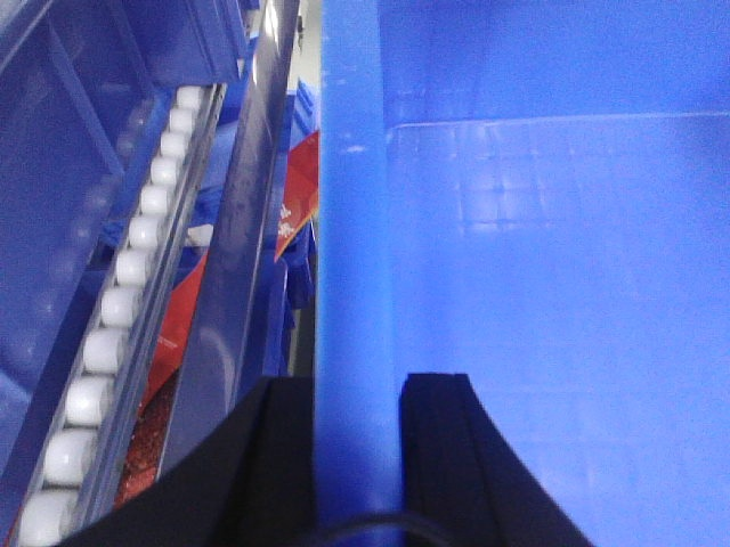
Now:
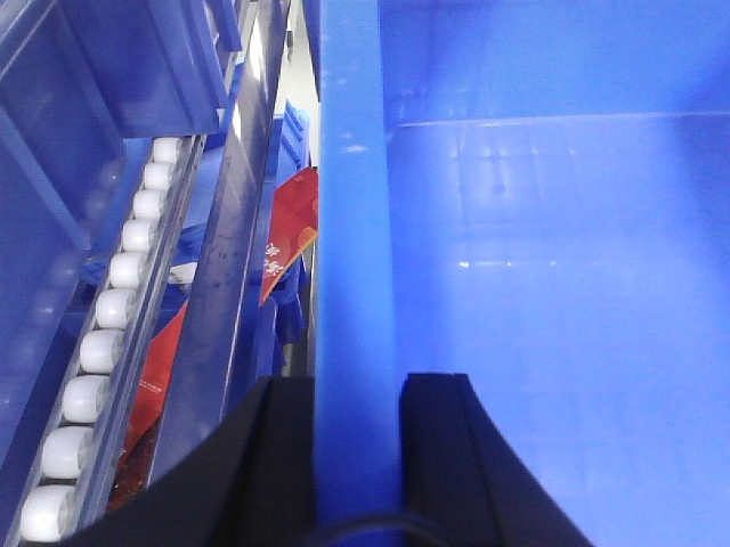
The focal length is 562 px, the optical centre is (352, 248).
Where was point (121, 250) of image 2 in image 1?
[139, 213]
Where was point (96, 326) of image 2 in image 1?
[116, 283]
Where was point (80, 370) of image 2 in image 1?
[100, 324]
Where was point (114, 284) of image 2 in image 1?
[133, 243]
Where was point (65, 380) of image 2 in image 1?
[88, 328]
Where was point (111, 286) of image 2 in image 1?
[130, 246]
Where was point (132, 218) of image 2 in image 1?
[151, 179]
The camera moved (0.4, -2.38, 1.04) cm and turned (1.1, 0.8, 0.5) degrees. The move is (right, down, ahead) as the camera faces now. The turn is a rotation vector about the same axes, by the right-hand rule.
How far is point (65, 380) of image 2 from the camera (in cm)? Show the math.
Match in image 1: (88, 328)
Lens distortion: small
With the camera's turn undone = (88, 328) rotated by (-1.1, -0.8, -0.5) degrees = (78, 342)
Parallax in y = 342 - 380 = -38 px
Pixels from centre = 342 - 248 = 94 px
Depth = (focal length * move down - pixels from centre * move ahead) / parallax = (562 * (-2.38) - 94 * 1.04) / (-38) = (-1337.56 - 97.76) / (-38) = -1435.32 / (-38) = 37.8 cm
